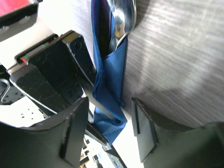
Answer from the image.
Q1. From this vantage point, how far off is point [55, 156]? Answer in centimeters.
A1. 6.9

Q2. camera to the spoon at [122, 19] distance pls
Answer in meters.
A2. 0.102

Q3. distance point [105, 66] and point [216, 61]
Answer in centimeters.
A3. 10.0

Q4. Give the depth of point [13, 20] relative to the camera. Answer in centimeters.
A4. 10.9

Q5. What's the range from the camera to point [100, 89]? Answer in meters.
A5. 0.164

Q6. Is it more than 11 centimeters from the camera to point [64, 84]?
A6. yes

